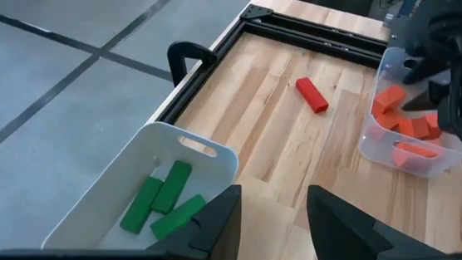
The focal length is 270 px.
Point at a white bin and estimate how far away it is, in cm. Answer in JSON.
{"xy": [89, 229], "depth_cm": 31.1}
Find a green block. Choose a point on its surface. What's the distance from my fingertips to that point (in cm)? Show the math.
Where the fingertips would meet: at (279, 199), depth ≈ 11.0 cm
Green block: at (135, 218), depth ≈ 34.5 cm
Forward = object depth - fingertip depth = 34.5 - 11.0 = 23.5 cm
Right of the fingertips ≈ -16.4 cm
Down from the fingertips ≈ 6.7 cm
Straight-line distance = √(forward² + right² + down²) = √(23.5² + (-16.4)² + 6.7²) = 29.4 cm
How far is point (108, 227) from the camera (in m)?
0.341
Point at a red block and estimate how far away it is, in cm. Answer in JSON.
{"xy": [317, 103], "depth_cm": 46.8}
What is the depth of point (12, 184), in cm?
127.6
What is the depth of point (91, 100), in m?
1.586
